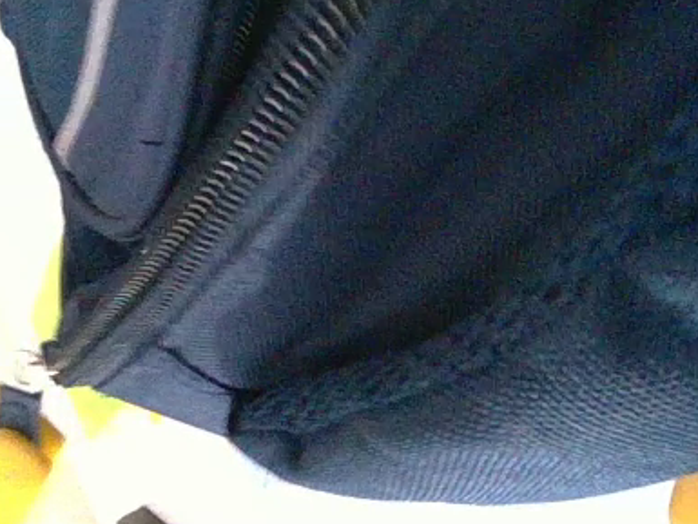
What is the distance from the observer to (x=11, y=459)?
0.507 ft

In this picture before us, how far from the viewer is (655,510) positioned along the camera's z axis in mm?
223

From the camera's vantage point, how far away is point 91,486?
2.577 feet

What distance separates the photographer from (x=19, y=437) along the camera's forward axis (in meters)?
0.156

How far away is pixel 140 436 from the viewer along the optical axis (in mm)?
586

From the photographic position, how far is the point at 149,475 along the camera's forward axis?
602 millimetres

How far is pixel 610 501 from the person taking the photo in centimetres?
23.5

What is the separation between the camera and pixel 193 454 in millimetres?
505
